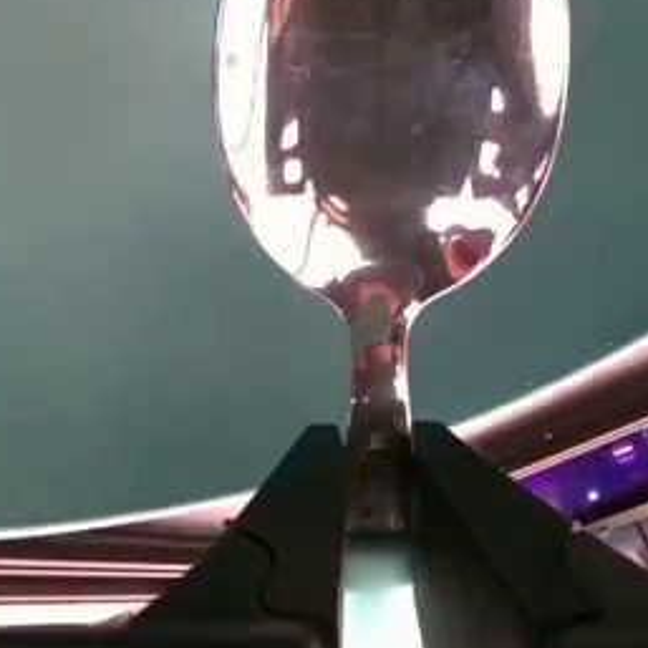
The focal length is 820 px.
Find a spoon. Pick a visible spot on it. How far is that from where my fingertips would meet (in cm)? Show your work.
Where the fingertips would meet: pixel (372, 458), depth ≈ 10.9 cm
Spoon: pixel (394, 13), depth ≈ 9.2 cm
Forward = object depth − fingertip depth = 9.2 − 10.9 = -1.7 cm
Right of the fingertips ≈ 0.1 cm
Down from the fingertips ≈ -5.3 cm
Straight-line distance = √(forward² + right² + down²) = √((-1.7)² + 0.1² + (-5.3)²) = 5.6 cm
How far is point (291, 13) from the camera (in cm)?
9.1
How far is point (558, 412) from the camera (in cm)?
44.8
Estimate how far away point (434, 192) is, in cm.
9.6
